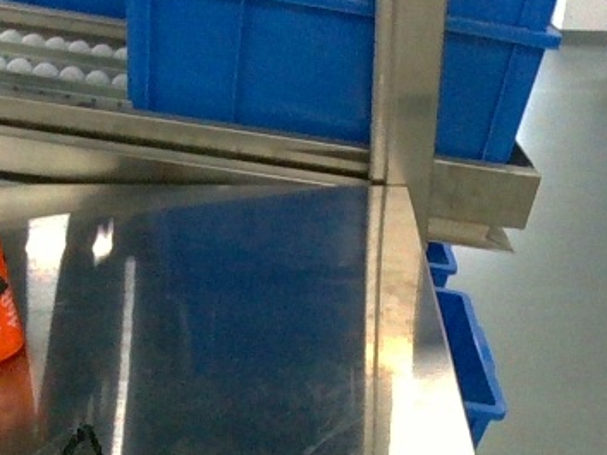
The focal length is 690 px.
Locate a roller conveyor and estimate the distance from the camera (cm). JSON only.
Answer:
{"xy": [6, 35], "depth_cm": 112.1}

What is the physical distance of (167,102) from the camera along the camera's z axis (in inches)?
32.34

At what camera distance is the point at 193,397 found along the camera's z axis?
42.6cm

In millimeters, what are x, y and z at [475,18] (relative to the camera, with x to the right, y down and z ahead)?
(183, -221, 748)

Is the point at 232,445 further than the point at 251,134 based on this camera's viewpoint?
No

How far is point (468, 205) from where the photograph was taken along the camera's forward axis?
31.75 inches

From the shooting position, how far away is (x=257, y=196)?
0.722m

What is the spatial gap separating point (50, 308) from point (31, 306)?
1.5 centimetres

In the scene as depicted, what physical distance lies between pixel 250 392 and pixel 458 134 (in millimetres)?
479

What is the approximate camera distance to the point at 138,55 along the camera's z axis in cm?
80.3

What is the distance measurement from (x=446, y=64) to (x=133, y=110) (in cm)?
35.1

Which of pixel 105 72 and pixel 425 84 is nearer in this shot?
pixel 425 84

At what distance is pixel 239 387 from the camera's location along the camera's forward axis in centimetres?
43.7

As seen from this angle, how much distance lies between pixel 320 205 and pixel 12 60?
61.0 centimetres

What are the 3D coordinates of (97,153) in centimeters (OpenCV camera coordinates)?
(-22.3, -7.9, 75.7)

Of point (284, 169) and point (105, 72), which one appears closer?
point (284, 169)

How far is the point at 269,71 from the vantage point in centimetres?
79.2

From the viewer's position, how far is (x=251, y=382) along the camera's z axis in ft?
1.446
